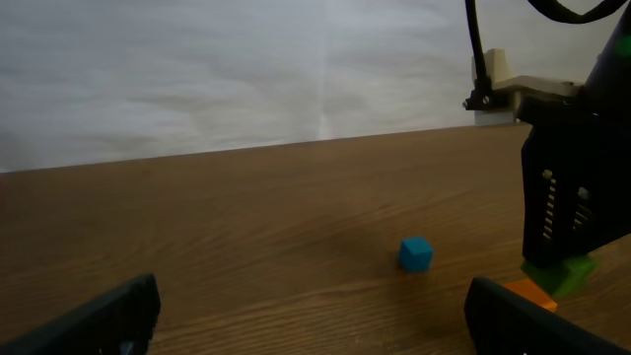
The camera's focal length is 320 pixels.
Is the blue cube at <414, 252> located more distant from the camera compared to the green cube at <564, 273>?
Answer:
Yes.
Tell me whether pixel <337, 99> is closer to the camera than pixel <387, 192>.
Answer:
No.
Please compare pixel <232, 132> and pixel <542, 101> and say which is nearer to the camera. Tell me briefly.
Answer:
Closer: pixel <542, 101>
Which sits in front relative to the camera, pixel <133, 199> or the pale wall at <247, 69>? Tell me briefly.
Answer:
Pixel <133, 199>, by the look of it.
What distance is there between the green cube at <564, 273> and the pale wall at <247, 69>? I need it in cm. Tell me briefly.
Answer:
53.3 cm or so.
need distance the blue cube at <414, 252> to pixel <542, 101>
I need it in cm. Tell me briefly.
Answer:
About 21.2 cm, straight-line.
